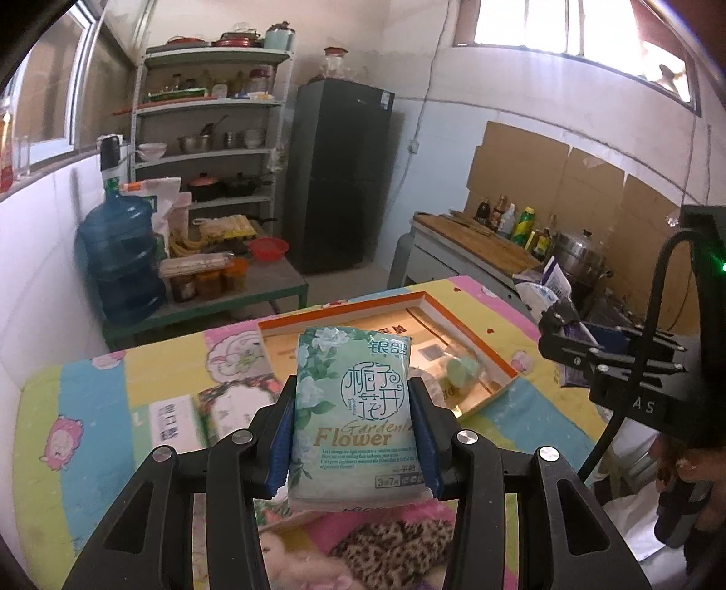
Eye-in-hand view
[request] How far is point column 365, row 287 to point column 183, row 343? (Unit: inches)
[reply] Around 72.7 inches, point to point.
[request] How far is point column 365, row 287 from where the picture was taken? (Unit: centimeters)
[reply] It's 214.5 centimeters away.
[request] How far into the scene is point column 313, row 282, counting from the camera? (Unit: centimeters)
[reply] Close to 207.6 centimeters.
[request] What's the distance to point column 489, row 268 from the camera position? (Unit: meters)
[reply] The camera is 0.995 meters from point column 489, row 268.
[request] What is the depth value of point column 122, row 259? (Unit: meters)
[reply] Somewhere near 0.619 meters.
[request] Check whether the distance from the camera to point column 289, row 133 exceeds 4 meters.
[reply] no
